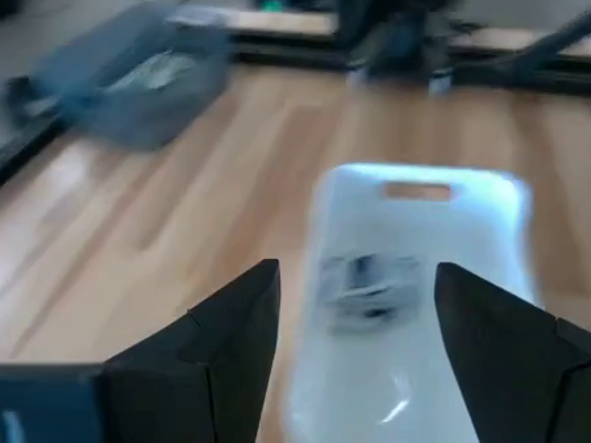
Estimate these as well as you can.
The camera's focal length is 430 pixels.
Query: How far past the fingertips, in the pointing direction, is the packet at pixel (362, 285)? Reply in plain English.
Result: Along the tool axis, the packet at pixel (362, 285) sits beyond the tool tip by 18.7 cm.
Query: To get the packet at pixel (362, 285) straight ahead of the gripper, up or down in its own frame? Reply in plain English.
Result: To aim directly at the packet at pixel (362, 285), the end effector must shift, in its own frame, down.
